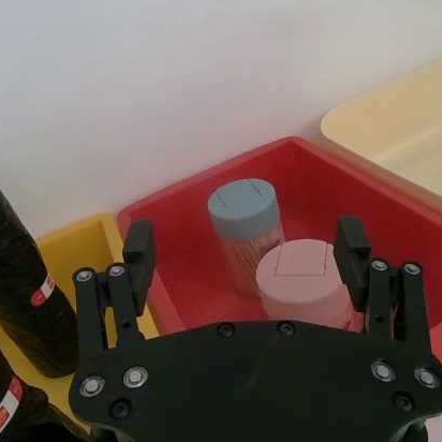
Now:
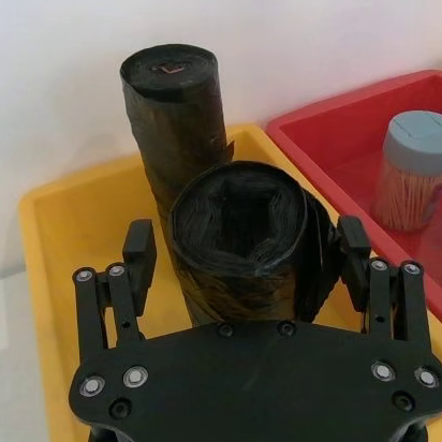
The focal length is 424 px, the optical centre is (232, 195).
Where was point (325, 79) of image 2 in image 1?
[172, 163]
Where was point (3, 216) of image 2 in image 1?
out of view
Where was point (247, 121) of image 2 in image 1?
[98, 213]
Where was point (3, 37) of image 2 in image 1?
out of view
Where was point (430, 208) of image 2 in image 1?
hidden
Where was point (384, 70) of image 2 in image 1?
[238, 145]
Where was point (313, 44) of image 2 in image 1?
[145, 135]
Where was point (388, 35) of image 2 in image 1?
[228, 115]
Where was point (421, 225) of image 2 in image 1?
hidden
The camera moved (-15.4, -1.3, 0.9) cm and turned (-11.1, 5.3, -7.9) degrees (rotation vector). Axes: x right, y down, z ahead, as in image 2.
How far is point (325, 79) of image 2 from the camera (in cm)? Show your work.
In image 1: (172, 163)
Lens distortion: small
Corrected for the turn = (172, 163) rotated by (11.1, -5.3, 7.9) degrees = (140, 66)
Parallax in x = 140 - 325 = -185 px
Pixels from centre = 140 - 232 = -92 px
Depth = (focal length * move right - pixels from centre * move ahead) / parallax = (424 * (-15.4) - (-92) * 0.9) / (-185) = (-6529.6 - (-82.8)) / (-185) = -6446.8 / (-185) = 34.8 cm
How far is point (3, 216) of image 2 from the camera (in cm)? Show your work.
In image 1: out of view, so can't triangulate
Depth by eye ~ 28.6 cm
